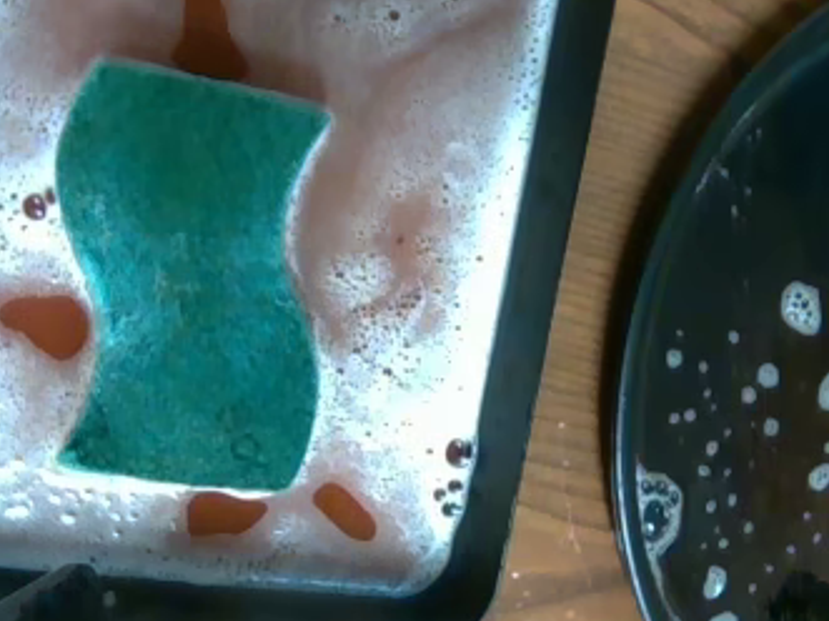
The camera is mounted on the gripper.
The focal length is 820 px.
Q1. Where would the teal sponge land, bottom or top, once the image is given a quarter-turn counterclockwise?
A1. Bottom.

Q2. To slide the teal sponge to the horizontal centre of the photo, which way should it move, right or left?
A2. Right.

